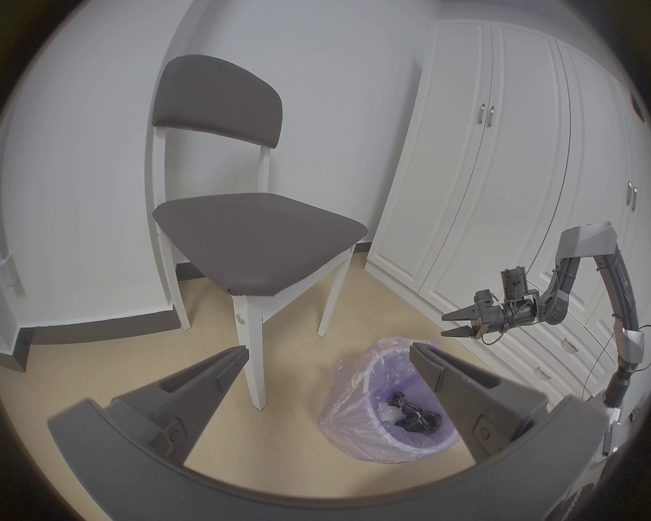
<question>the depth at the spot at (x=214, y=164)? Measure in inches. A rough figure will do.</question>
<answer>The camera is 22 in from the spot at (x=214, y=164).</answer>
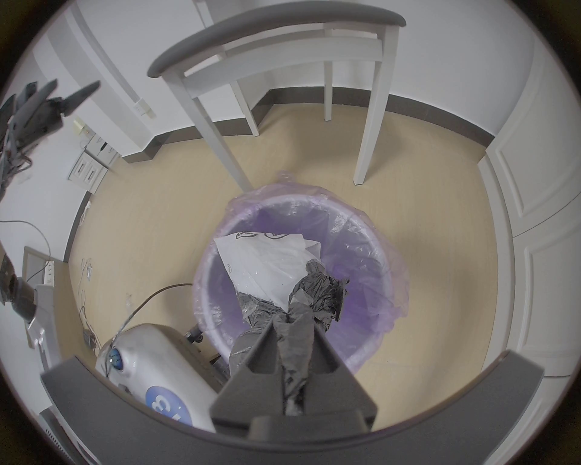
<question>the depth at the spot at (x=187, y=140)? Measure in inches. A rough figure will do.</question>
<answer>The camera is 30 in from the spot at (x=187, y=140).</answer>
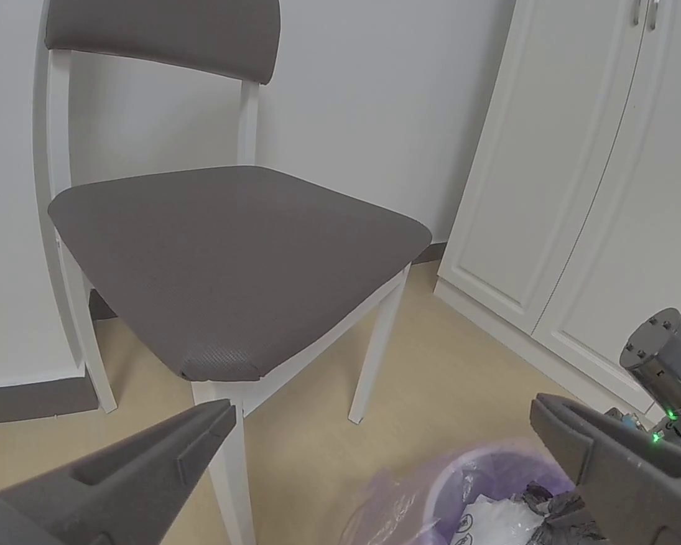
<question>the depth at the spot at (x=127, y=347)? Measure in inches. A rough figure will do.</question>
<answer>The camera is 27 in from the spot at (x=127, y=347).</answer>
